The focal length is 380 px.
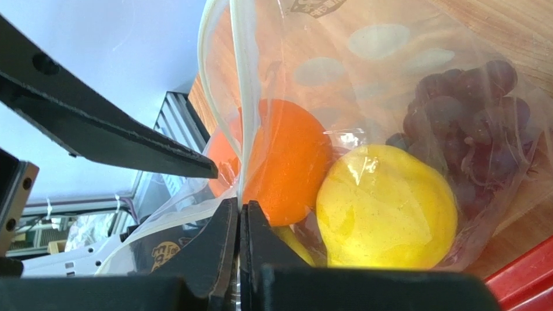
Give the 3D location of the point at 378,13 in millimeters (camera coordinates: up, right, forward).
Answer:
(128, 90, 350)

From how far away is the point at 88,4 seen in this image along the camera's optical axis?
1.656 feet

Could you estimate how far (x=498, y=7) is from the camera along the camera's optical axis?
0.930 feet

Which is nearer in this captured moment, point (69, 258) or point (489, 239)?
point (489, 239)

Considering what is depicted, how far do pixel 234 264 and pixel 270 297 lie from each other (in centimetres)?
6.0

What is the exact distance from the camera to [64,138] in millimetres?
149

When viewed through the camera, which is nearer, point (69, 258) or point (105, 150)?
point (105, 150)

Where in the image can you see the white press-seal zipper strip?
[246,87]

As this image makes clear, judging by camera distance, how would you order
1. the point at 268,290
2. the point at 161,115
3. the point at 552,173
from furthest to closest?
the point at 161,115
the point at 552,173
the point at 268,290

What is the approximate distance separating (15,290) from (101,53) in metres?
0.62

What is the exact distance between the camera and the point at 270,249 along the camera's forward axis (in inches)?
3.65

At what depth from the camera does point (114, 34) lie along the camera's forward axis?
553 millimetres

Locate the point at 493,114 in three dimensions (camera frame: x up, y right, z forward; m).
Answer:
(0.029, 0.151, 0.278)

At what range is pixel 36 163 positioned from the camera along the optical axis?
637mm

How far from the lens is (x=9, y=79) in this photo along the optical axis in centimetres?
11.4

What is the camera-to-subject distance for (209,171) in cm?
16.7

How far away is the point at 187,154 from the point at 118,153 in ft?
0.10

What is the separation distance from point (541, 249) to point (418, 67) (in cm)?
16.9
